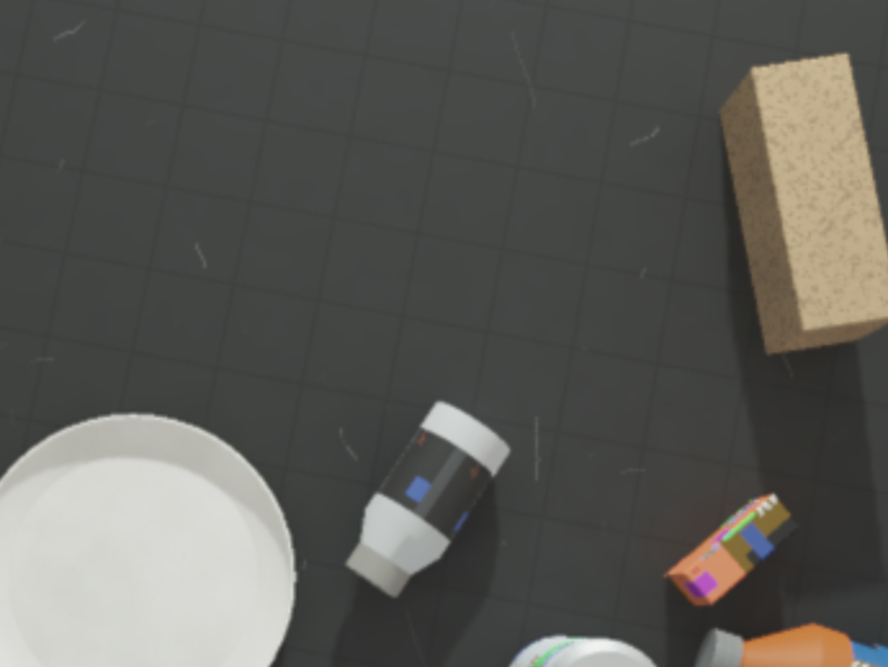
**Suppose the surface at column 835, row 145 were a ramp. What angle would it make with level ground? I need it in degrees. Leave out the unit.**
0

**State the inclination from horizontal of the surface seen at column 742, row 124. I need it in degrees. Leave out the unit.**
90

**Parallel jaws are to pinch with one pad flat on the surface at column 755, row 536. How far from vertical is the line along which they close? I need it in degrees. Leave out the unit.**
1

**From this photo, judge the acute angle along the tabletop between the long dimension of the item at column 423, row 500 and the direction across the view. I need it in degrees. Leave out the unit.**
57

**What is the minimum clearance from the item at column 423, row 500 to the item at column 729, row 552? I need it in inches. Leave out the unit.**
4.0

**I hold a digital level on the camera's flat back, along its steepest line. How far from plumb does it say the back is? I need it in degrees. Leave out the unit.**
78

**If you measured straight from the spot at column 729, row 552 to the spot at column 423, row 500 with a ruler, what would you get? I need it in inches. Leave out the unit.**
5.9

